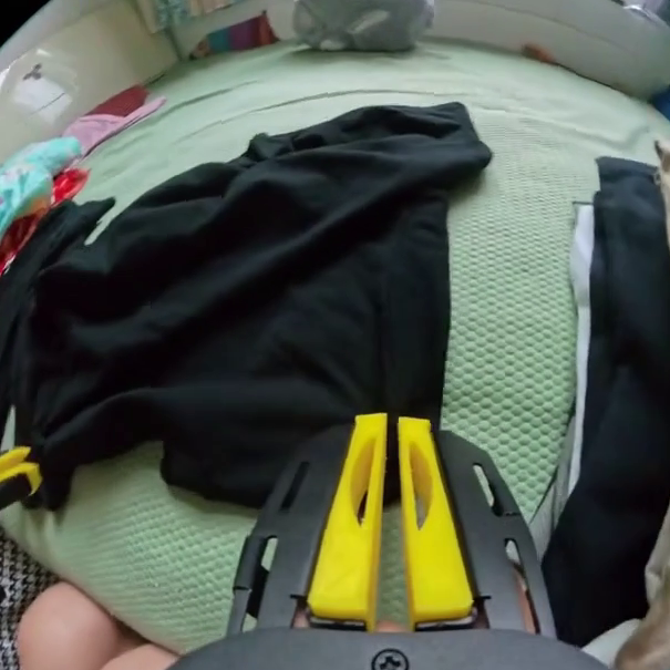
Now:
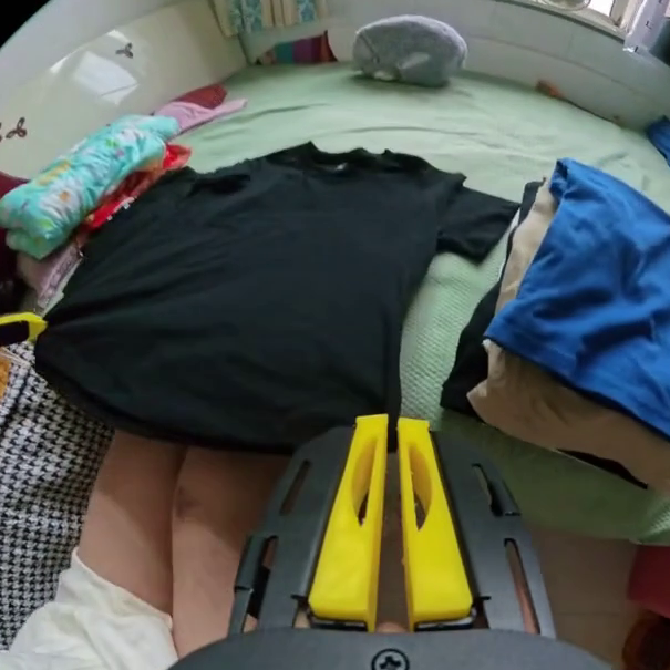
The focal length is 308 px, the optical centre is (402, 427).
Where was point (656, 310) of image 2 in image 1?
out of view
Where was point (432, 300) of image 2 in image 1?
hidden
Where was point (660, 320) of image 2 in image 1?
out of view
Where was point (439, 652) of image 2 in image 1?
on the gripper
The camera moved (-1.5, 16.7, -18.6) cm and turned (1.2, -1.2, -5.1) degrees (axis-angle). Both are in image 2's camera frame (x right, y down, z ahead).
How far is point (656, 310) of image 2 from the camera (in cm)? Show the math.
Match in image 1: out of view, so can't triangulate
Depth ≈ 21.2 cm
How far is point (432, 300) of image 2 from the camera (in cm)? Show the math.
Match in image 1: hidden, so can't triangulate
Depth ≈ 34.0 cm
